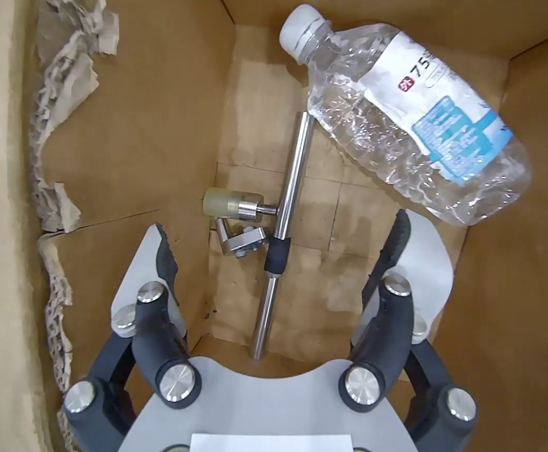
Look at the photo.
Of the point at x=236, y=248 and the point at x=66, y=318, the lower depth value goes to the point at x=66, y=318.
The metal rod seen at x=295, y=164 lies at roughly 0.203 m from the camera.
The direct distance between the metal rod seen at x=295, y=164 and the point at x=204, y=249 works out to 0.109 m.
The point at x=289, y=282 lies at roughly 0.233 m from the camera.
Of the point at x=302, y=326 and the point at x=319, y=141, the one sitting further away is the point at x=302, y=326.
